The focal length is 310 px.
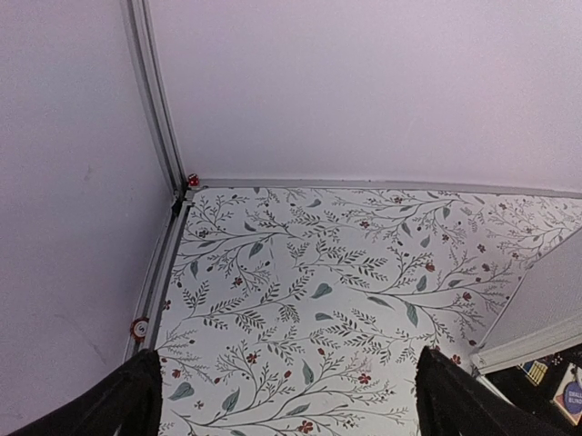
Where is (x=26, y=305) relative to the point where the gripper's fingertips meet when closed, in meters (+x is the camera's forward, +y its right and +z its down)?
(0.114, -0.242, 0.033)

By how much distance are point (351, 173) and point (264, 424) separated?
0.450m

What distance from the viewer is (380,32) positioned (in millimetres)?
384

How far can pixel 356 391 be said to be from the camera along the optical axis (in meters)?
0.316

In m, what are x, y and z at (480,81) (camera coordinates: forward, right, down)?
(0.421, 0.325, -0.224)

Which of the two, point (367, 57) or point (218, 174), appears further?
point (218, 174)

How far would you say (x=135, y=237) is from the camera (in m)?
0.444

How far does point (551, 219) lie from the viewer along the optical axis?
500mm

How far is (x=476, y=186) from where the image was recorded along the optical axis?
0.564m

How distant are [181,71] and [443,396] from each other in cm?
50.2

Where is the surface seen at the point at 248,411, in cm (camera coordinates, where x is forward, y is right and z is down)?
(30.2, -4.5, 22.6)

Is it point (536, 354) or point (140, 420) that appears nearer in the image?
point (140, 420)

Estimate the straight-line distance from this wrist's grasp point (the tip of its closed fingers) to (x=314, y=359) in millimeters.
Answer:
284

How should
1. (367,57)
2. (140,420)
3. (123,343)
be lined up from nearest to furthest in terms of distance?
(140,420) → (123,343) → (367,57)

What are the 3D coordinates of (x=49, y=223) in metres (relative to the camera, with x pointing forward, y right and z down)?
(0.249, -0.240, 0.010)

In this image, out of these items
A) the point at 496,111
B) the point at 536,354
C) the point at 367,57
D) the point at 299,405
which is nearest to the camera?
the point at 536,354

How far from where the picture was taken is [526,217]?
1.654ft

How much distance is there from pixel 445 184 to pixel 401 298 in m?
0.288

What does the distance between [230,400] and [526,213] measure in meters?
0.631

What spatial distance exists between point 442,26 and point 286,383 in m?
0.534

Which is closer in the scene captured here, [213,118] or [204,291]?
[204,291]

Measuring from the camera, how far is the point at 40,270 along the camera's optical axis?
232 millimetres

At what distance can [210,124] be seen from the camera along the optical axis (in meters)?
0.507

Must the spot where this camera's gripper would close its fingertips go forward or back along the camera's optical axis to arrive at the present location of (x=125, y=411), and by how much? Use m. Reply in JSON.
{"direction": "back", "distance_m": 0.026}

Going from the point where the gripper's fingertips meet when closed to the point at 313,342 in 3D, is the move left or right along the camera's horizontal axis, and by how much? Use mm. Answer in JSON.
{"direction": "right", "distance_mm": 31}

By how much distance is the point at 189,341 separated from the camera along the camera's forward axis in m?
0.360

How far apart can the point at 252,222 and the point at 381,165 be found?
265 millimetres
